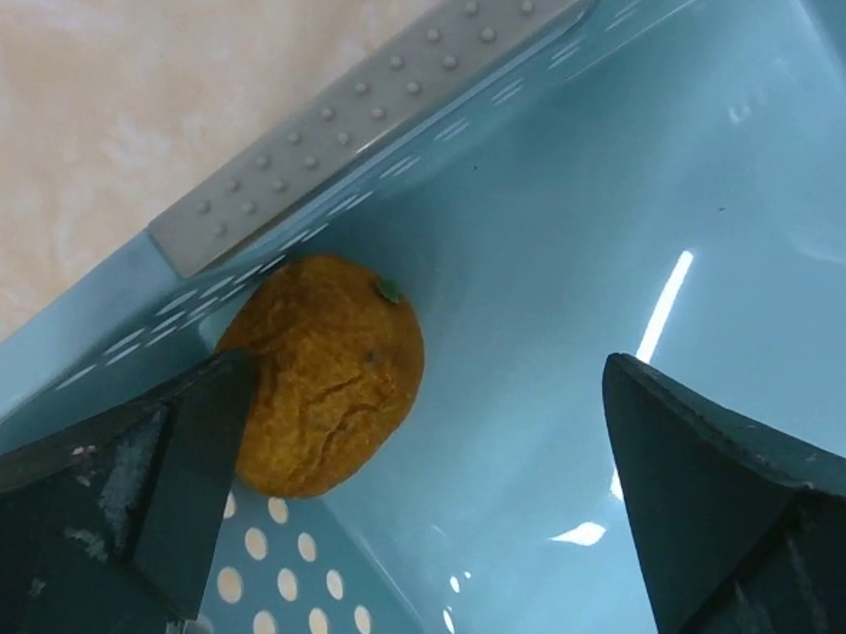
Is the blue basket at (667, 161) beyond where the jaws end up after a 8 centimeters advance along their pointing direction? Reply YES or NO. NO
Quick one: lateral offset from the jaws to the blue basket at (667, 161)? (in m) right by 0.065
